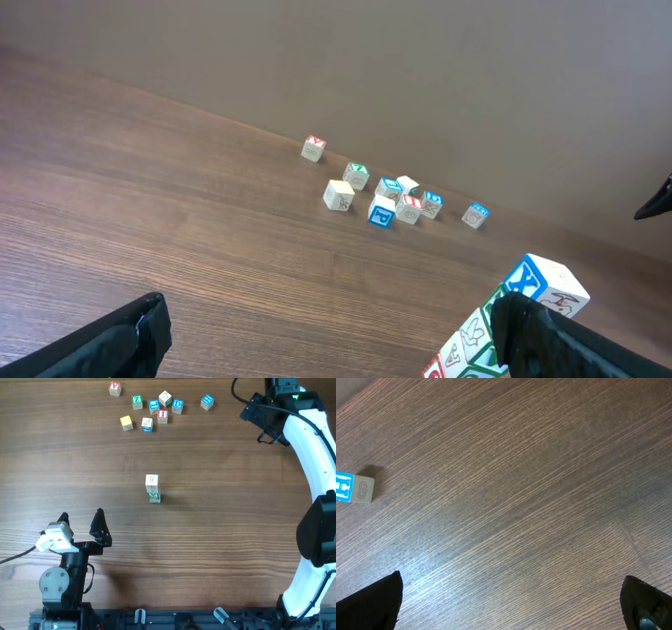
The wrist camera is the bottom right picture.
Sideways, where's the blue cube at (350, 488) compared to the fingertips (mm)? left 172 mm
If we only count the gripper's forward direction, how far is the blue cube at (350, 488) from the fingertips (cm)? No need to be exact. 15 cm
